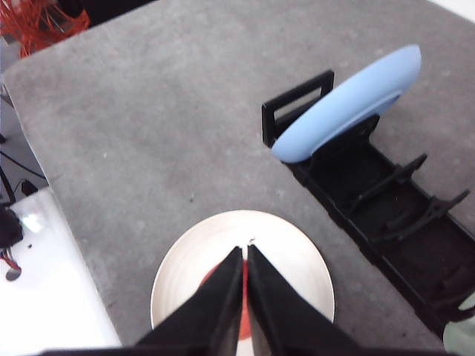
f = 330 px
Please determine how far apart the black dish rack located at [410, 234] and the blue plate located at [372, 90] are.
The real-world distance between the black dish rack located at [410, 234] and the blue plate located at [372, 90] is approximately 19.7 cm.
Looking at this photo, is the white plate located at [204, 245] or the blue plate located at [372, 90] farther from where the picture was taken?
Between the white plate located at [204, 245] and the blue plate located at [372, 90], the greater distance from the camera belongs to the white plate.
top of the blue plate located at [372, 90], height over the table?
The top of the blue plate located at [372, 90] is 19.3 cm above the table.
